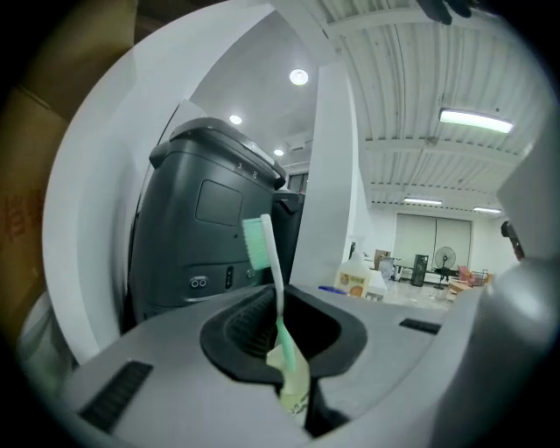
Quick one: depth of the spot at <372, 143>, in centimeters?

It's 190.3 centimeters away.

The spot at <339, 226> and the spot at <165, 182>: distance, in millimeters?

They're about 680 millimeters apart.

